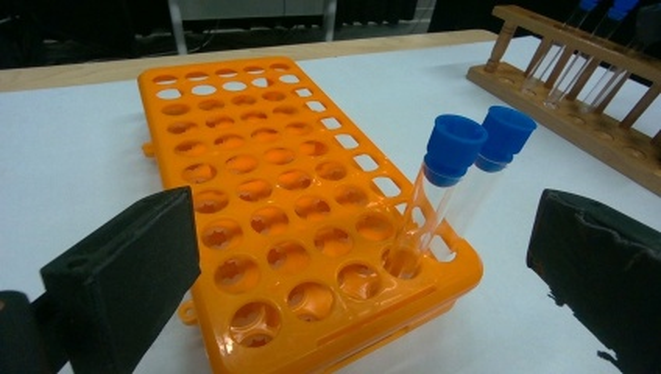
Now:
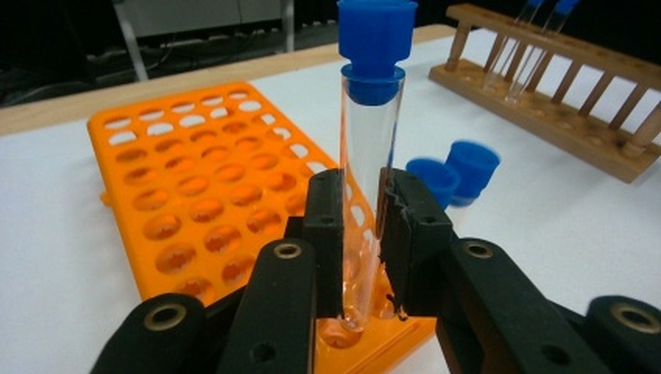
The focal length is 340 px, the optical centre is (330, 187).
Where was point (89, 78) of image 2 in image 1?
[135, 55]
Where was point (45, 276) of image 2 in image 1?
[87, 211]
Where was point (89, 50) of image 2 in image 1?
[138, 30]
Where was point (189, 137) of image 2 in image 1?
[230, 100]
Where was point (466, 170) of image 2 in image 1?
[500, 131]
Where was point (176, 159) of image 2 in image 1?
[217, 118]
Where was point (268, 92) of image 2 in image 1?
[308, 71]
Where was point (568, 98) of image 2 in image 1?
[610, 109]
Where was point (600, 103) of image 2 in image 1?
[644, 117]
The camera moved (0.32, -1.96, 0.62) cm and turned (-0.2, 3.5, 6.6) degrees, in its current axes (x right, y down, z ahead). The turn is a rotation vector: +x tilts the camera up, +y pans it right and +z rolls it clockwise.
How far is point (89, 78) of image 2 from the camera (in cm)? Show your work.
Match in image 1: (135, 55)
Lens distortion: small
Corrected for the turn = (135, 55) rotated by (0.2, -3.5, -6.6) degrees = (91, 74)
Parallax in y = 74 - 78 = -4 px, too small to triangulate
Estimated depth ≈ 137.7 cm
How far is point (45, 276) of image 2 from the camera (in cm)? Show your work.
Match in image 1: (87, 211)
Lens distortion: small
Corrected for the turn = (87, 211) rotated by (0.2, -3.5, -6.6) degrees = (59, 241)
Parallax in y = 241 - 276 = -35 px
Pixels from centre = 241 - 187 = 54 px
Depth = (focal length × move down - pixels from centre × move ahead) / parallax = (340 × (-1.96) - 54 × 0.62) / (-35) = (-666.4 - 33.48) / (-35) = -699.88 / (-35) = 20.0 cm
